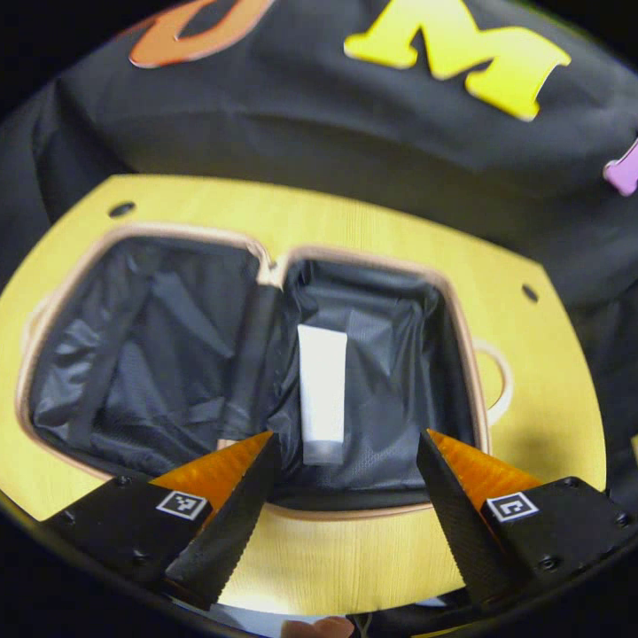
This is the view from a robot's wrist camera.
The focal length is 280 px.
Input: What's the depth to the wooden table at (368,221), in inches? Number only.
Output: 18.8
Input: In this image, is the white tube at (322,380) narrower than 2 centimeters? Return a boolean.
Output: false
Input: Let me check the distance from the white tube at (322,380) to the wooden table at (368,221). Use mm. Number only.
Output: 344
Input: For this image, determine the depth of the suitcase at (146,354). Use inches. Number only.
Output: 7.8
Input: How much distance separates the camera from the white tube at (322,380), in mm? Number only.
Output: 272
